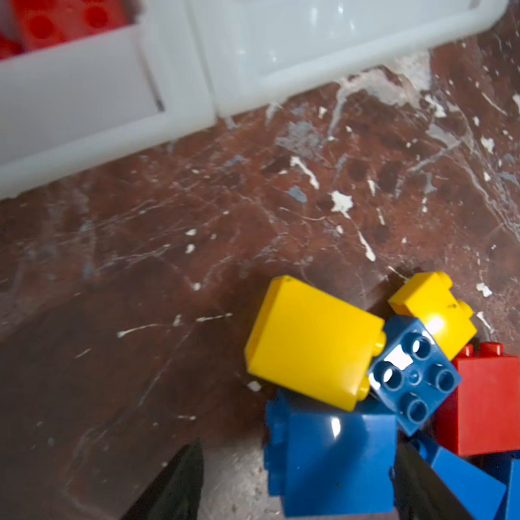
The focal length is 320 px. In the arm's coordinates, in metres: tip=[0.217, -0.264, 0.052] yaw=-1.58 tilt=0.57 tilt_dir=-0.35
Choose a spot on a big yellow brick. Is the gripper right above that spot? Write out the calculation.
Big yellow brick: at (312, 346)
Going straight down, the gripper lands at: (290, 445)
Offset right in the picture ~ 0.008 m
Offset up in the picture ~ 0.030 m
Picture right, in the arm's axes = (cos(yaw), sin(yaw)) = (cos(-1.58), sin(-1.58)) = (-0.009, -1.000)
Picture up, in the arm's axes = (-sin(yaw), cos(yaw)) = (1.000, -0.009)
Move = offset right * picture right + offset up * picture up = 0.008 * (-0.009, -1.000) + 0.030 * (1.000, -0.009) = (0.030, -0.008) m
New position = tip + move = (0.217, -0.264) + (0.030, -0.008) = (0.247, -0.272) m
Distance to move = sqrt(0.030**2 + (-0.008)**2) = 0.031 m
Lined up (within 0.02 m)? 0.031 >= 0.02, so no
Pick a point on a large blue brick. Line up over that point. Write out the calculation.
Large blue brick: at (333, 460)
Going straight down, the gripper lands at: (290, 445)
Offset right in the picture ~ 0.015 m
Offset up in the picture ~ -0.006 m
Picture right, in the arm's axes = (cos(yaw), sin(yaw)) = (cos(-1.58), sin(-1.58)) = (-0.009, -1.000)
Picture up, in the arm's axes = (-sin(yaw), cos(yaw)) = (1.000, -0.009)
Move = offset right * picture right + offset up * picture up = 0.015 * (-0.009, -1.000) + (-0.006) * (1.000, -0.009) = (-0.006, -0.015) m
New position = tip + move = (0.217, -0.264) + (-0.006, -0.015) = (0.211, -0.279) m
Distance to move = sqrt((-0.006)**2 + (-0.015)**2) = 0.016 m
Lined up already (within 0.02 m)? 0.016 < 0.02, so yes
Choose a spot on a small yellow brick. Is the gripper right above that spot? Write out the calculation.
Small yellow brick: at (433, 307)
Going straight down, the gripper lands at: (290, 445)
Offset right in the picture ~ 0.064 m
Offset up in the picture ~ 0.042 m
Picture right, in the arm's axes = (cos(yaw), sin(yaw)) = (cos(-1.58), sin(-1.58)) = (-0.009, -1.000)
Picture up, in the arm's axes = (-sin(yaw), cos(yaw)) = (1.000, -0.009)
Move = offset right * picture right + offset up * picture up = 0.064 * (-0.009, -1.000) + 0.042 * (1.000, -0.009) = (0.041, -0.064) m
New position = tip + move = (0.217, -0.264) + (0.041, -0.064) = (0.258, -0.328) m
Distance to move = sqrt(0.041**2 + (-0.064)**2) = 0.076 m
Lined up (within 0.02 m)? 0.076 >= 0.02, so no
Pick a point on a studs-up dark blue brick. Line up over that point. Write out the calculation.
Studs-up dark blue brick: at (411, 374)
Going straight down, the gripper lands at: (290, 445)
Offset right in the picture ~ 0.051 m
Offset up in the picture ~ 0.016 m
Picture right, in the arm's axes = (cos(yaw), sin(yaw)) = (cos(-1.58), sin(-1.58)) = (-0.009, -1.000)
Picture up, in the arm's axes = (-sin(yaw), cos(yaw)) = (1.000, -0.009)
Move = offset right * picture right + offset up * picture up = 0.051 * (-0.009, -1.000) + 0.016 * (1.000, -0.009) = (0.016, -0.051) m
New position = tip + move = (0.217, -0.264) + (0.016, -0.051) = (0.233, -0.315) m
Distance to move = sqrt(0.016**2 + (-0.051)**2) = 0.053 m
Lined up already (within 0.02 m)? 0.053 >= 0.02, so no
